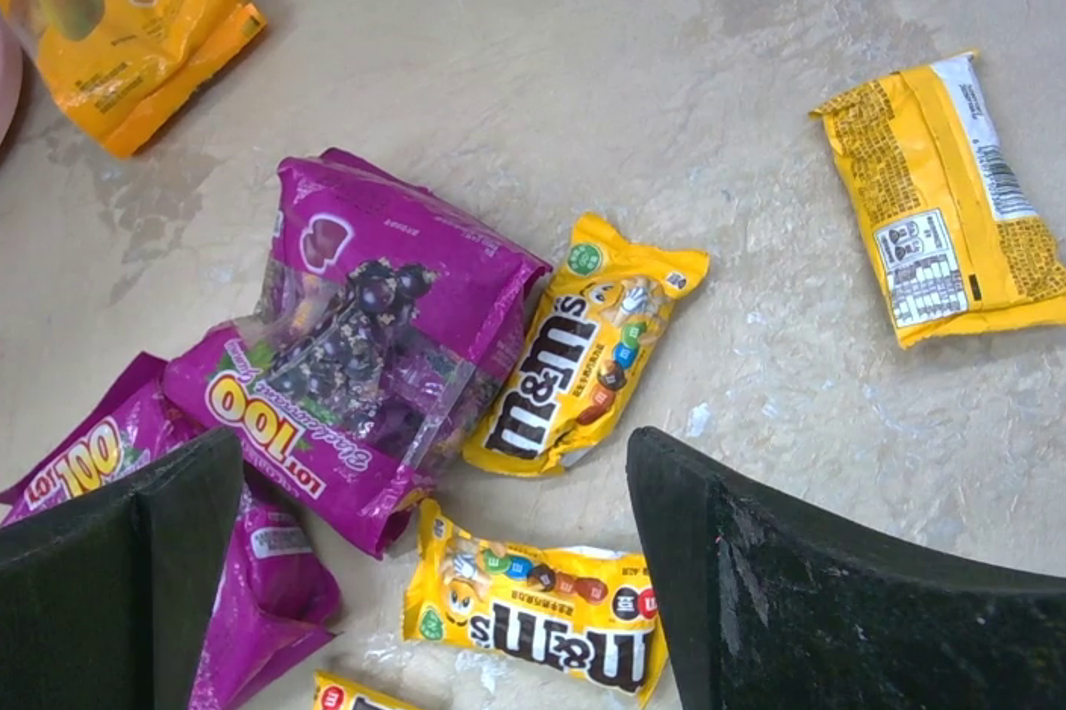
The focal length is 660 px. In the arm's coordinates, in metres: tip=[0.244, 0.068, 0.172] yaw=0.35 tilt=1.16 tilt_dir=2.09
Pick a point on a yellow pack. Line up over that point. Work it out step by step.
Yellow pack: at (960, 246)
Spot straight below the gripper: (569, 484)
Error right in the picture ≈ 0.157 m
Error up in the picture ≈ 0.083 m
Picture right, in the arm's axes = (cos(yaw), sin(yaw)) = (cos(0.35), sin(0.35)) = (0.939, 0.343)
Picture up, in the arm's axes = (-sin(yaw), cos(yaw)) = (-0.343, 0.939)
Move = error right · picture right + error up · picture up = 0.157 · (0.939, 0.343) + 0.083 · (-0.343, 0.939) = (0.119, 0.132) m
New position = tip + move = (0.244, 0.068) + (0.119, 0.132) = (0.363, 0.200) m
Distance to move = √(0.119² + 0.132²) = 0.178 m
Lined up already (within 0.02 m)? 0.178 ≥ 0.02, so no
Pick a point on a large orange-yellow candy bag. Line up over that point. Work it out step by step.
Large orange-yellow candy bag: at (127, 53)
Spot straight below the gripper: (569, 484)
Error right in the picture ≈ -0.238 m
Error up in the picture ≈ 0.255 m
Picture right, in the arm's axes = (cos(yaw), sin(yaw)) = (cos(0.35), sin(0.35)) = (0.939, 0.343)
Picture up, in the arm's axes = (-sin(yaw), cos(yaw)) = (-0.343, 0.939)
Move = error right · picture right + error up · picture up = -0.238 · (0.939, 0.343) + 0.255 · (-0.343, 0.939) = (-0.311, 0.158) m
New position = tip + move = (0.244, 0.068) + (-0.311, 0.158) = (-0.067, 0.226) m
Distance to move = √((-0.311)² + 0.158²) = 0.349 m
Lined up already (within 0.02 m)? 0.349 ≥ 0.02, so no
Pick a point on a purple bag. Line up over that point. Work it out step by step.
Purple bag: at (350, 379)
Spot straight below the gripper: (569, 484)
Error right in the picture ≈ -0.069 m
Error up in the picture ≈ 0.038 m
Picture right, in the arm's axes = (cos(yaw), sin(yaw)) = (cos(0.35), sin(0.35)) = (0.939, 0.343)
Picture up, in the arm's axes = (-sin(yaw), cos(yaw)) = (-0.343, 0.939)
Move = error right · picture right + error up · picture up = -0.069 · (0.939, 0.343) + 0.038 · (-0.343, 0.939) = (-0.078, 0.012) m
New position = tip + move = (0.244, 0.068) + (-0.078, 0.012) = (0.166, 0.080) m
Distance to move = √((-0.078)² + 0.012²) = 0.079 m
Lined up already (within 0.02 m)? 0.079 ≥ 0.02, so no
